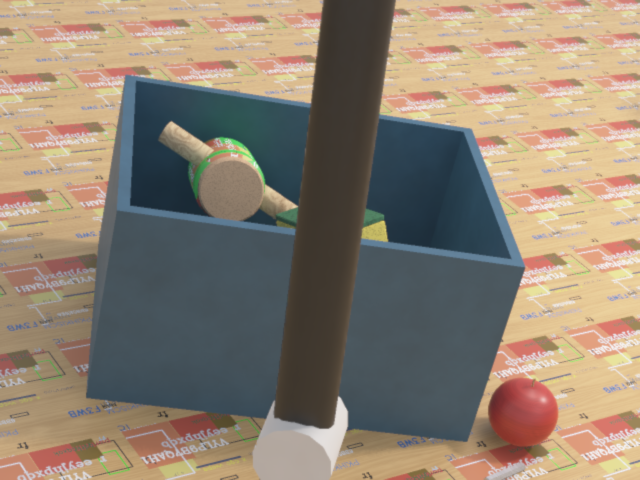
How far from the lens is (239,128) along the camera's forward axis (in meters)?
1.641

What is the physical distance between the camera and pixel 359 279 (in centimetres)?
141.6

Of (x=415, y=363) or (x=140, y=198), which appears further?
(x=140, y=198)

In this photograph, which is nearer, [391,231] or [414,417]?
[414,417]

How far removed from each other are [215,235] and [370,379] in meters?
0.233

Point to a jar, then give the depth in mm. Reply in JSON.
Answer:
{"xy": [227, 181], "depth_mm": 1529}

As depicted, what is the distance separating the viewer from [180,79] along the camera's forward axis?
215.2 cm

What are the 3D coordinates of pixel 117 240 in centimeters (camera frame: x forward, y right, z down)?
(136.9, -19.0, 0.0)

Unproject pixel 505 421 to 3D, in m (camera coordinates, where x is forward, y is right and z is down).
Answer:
(1.514, 0.193, 0.188)

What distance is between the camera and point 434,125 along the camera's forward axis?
1.666m

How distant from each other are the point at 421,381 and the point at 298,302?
17.06 inches

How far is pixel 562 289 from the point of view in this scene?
185.6cm

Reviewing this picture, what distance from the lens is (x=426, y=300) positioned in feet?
4.709

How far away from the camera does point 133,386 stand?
1458 millimetres

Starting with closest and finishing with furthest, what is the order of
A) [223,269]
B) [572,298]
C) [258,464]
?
[258,464]
[223,269]
[572,298]

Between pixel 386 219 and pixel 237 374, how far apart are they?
0.344 meters

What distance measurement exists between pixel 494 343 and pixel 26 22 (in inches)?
41.65

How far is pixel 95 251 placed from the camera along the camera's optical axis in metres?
1.698
